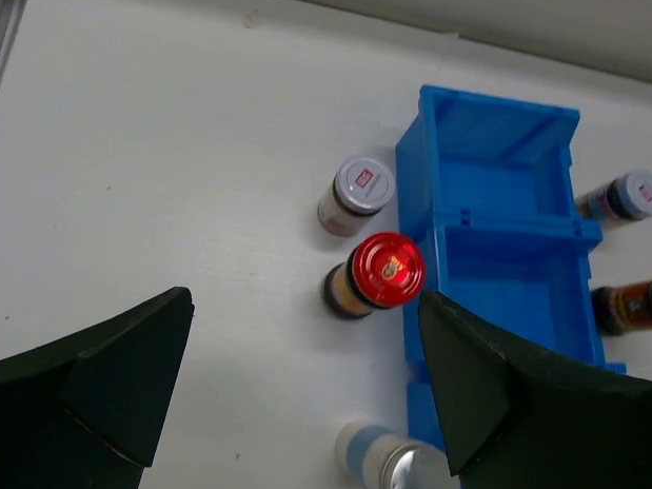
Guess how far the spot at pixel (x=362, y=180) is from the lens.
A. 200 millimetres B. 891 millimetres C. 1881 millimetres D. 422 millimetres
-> D. 422 millimetres
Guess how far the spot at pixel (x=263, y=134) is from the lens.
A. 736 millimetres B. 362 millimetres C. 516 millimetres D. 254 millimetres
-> C. 516 millimetres
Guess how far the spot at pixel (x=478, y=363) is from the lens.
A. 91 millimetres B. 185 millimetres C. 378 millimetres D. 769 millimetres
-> A. 91 millimetres
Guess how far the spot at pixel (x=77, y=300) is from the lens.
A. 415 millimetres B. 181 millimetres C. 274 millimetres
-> A. 415 millimetres
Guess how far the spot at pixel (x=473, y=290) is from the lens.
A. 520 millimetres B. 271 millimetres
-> A. 520 millimetres
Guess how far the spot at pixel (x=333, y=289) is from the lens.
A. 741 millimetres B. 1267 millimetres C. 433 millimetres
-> C. 433 millimetres
